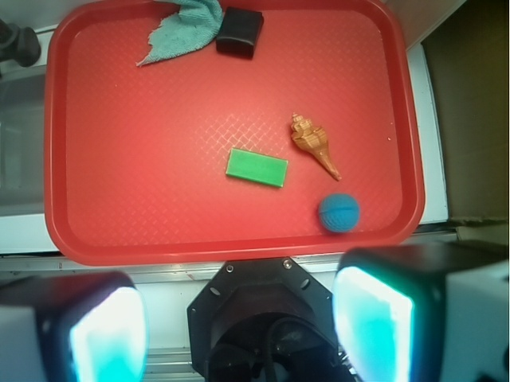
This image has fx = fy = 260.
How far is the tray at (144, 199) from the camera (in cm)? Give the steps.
Physical size ≈ 40.7 cm
Edge pixels: (45, 132), (417, 132)
Size in the image = 417 - 45 = 372 px
Distance from the camera = focal length * physical size / size in the image = 260 * 40.7 / 372 = 28.4 cm
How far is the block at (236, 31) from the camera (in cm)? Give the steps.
Physical size ≈ 4.3 cm
Edge pixels: (220, 26), (258, 38)
Size in the image = sqrt((258 - 220)^2 + (38 - 26)^2) = 40 px
Distance from the camera = focal length * physical size / size in the image = 260 * 4.3 / 40 = 27.9 cm
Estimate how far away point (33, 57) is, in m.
0.289
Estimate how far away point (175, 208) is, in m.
0.280
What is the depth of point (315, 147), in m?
0.268
